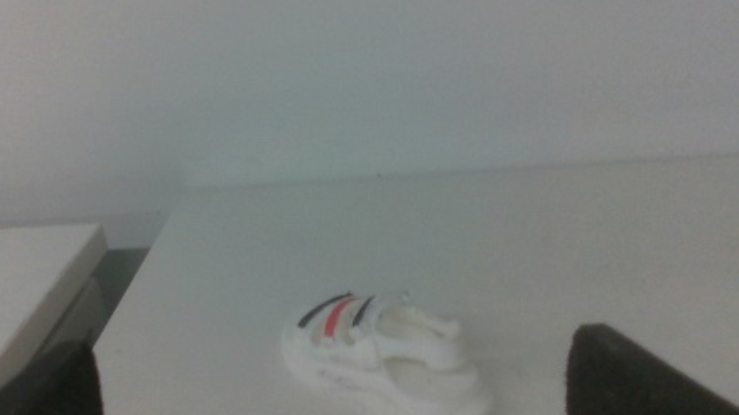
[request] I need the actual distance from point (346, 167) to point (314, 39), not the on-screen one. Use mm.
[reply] 115 millimeters
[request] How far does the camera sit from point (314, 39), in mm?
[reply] 603 millimeters
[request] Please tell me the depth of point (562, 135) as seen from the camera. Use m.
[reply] 0.634 meters
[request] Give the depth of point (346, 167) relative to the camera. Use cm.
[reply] 65.6 centimeters
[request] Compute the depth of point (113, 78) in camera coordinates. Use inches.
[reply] 24.6 inches
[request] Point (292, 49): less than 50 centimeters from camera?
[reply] No
